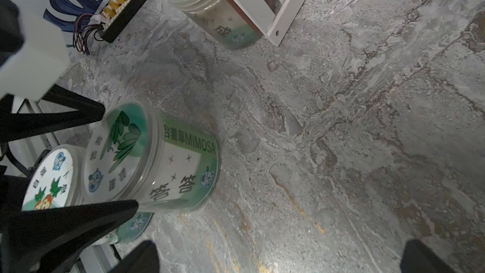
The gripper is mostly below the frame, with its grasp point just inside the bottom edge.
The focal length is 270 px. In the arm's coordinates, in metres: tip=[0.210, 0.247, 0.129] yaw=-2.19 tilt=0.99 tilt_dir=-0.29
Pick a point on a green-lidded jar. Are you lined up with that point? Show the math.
Green-lidded jar: pixel (152, 159)
Where the gripper would land if it went straight down: (361, 251)
Error right in the picture ~ -0.135 m
Error up in the picture ~ 0.056 m
Picture right, in the arm's axes = (cos(yaw), sin(yaw)) = (cos(-2.19), sin(-2.19)) = (-0.580, -0.814)
Picture up, in the arm's axes = (-sin(yaw), cos(yaw)) = (0.814, -0.580)
Move = error right * picture right + error up * picture up = -0.135 * (-0.580, -0.814) + 0.056 * (0.814, -0.580) = (0.124, 0.077) m
New position = tip + move = (0.210, 0.247) + (0.124, 0.077) = (0.334, 0.324) m
Distance to move = sqrt(0.124**2 + 0.077**2) = 0.146 m
Lined up (within 0.02 m)? 0.146 >= 0.02, so no
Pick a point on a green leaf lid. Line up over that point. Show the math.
Green leaf lid: pixel (119, 149)
Where the gripper would land if it went straight down: (361, 251)
Error right in the picture ~ -0.163 m
Error up in the picture ~ 0.065 m
Picture right, in the arm's axes = (cos(yaw), sin(yaw)) = (cos(-2.19), sin(-2.19)) = (-0.580, -0.814)
Picture up, in the arm's axes = (-sin(yaw), cos(yaw)) = (0.814, -0.580)
Move = error right * picture right + error up * picture up = -0.163 * (-0.580, -0.814) + 0.065 * (0.814, -0.580) = (0.147, 0.095) m
New position = tip + move = (0.210, 0.247) + (0.147, 0.095) = (0.357, 0.342) m
Distance to move = sqrt(0.147**2 + 0.095**2) = 0.175 m
Lined up to begin with (within 0.02 m)? 0.175 >= 0.02, so no
